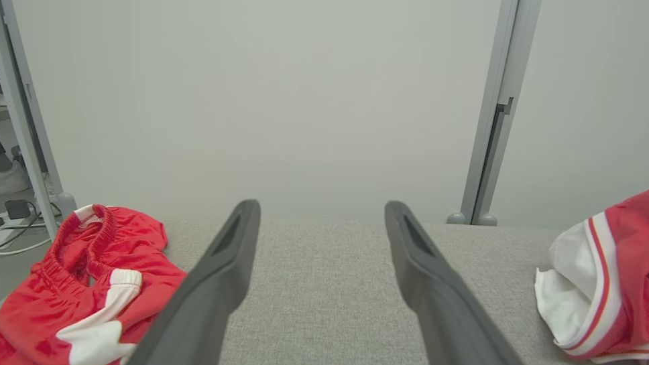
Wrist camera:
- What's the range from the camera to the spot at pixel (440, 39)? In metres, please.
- 0.608m
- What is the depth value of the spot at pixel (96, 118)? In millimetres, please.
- 729mm
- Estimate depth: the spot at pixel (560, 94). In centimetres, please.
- 61.8cm
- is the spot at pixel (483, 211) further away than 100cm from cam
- no
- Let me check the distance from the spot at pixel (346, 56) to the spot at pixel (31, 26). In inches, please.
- 25.6in
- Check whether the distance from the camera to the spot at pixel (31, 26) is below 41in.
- yes
